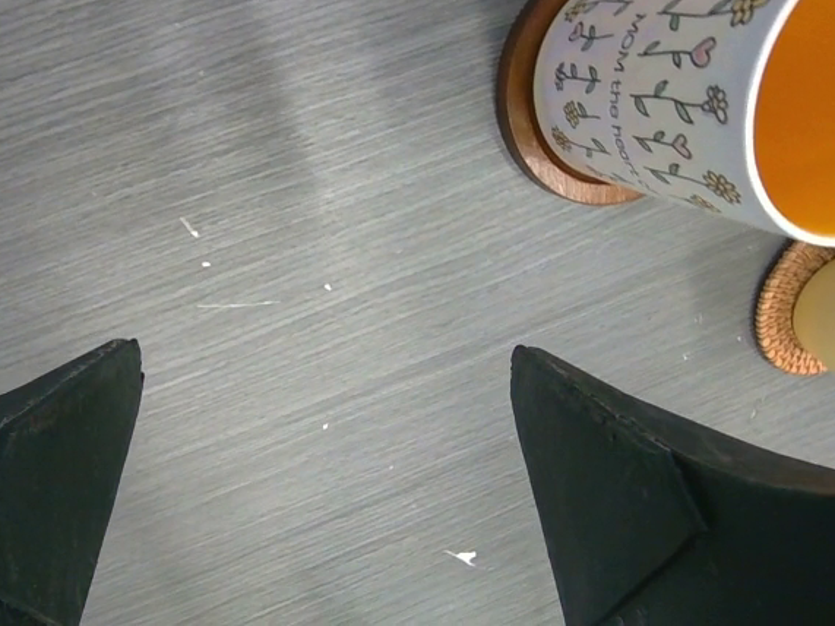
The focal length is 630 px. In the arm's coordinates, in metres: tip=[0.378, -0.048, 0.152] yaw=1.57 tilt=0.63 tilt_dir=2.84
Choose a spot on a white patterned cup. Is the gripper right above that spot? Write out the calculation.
White patterned cup: at (746, 70)
Going straight down, the gripper lands at: (263, 236)
Error right in the image ≈ 0.112 m
Error up in the image ≈ 0.066 m
Image right, in the arm's axes = (cos(yaw), sin(yaw)) = (cos(1.57), sin(1.57)) = (0.001, 1.000)
Image up, in the arm's axes = (-sin(yaw), cos(yaw)) = (-1.000, 0.001)
Move = error right * image right + error up * image up = 0.112 * (0.001, 1.000) + 0.066 * (-1.000, 0.001) = (-0.066, 0.112) m
Target = tip + move = (0.378, -0.048) + (-0.066, 0.112) = (0.312, 0.064) m
Distance to move = sqrt((-0.066)^2 + 0.112^2) = 0.130 m
Lined up (within 0.02 m)? 0.130 >= 0.02, so no
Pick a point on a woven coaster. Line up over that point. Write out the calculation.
Woven coaster: at (802, 259)
Going straight down, the gripper lands at: (263, 236)
Error right in the image ≈ 0.287 m
Error up in the image ≈ -0.023 m
Image right, in the arm's axes = (cos(yaw), sin(yaw)) = (cos(1.57), sin(1.57)) = (0.001, 1.000)
Image up, in the arm's axes = (-sin(yaw), cos(yaw)) = (-1.000, 0.001)
Move = error right * image right + error up * image up = 0.287 * (0.001, 1.000) + (-0.023) * (-1.000, 0.001) = (0.023, 0.287) m
Target = tip + move = (0.378, -0.048) + (0.023, 0.287) = (0.401, 0.239) m
Distance to move = sqrt(0.023^2 + 0.287^2) = 0.288 m
Lined up to begin with (within 0.02 m)? 0.288 >= 0.02, so no
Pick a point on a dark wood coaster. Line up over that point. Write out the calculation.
Dark wood coaster: at (578, 187)
Going straight down, the gripper lands at: (263, 236)
Error right in the image ≈ 0.144 m
Error up in the image ≈ 0.019 m
Image right, in the arm's axes = (cos(yaw), sin(yaw)) = (cos(1.57), sin(1.57)) = (0.001, 1.000)
Image up, in the arm's axes = (-sin(yaw), cos(yaw)) = (-1.000, 0.001)
Move = error right * image right + error up * image up = 0.144 * (0.001, 1.000) + 0.019 * (-1.000, 0.001) = (-0.019, 0.144) m
Target = tip + move = (0.378, -0.048) + (-0.019, 0.144) = (0.359, 0.096) m
Distance to move = sqrt((-0.019)^2 + 0.144^2) = 0.145 m
Lined up to begin with (within 0.02 m)? 0.145 >= 0.02, so no
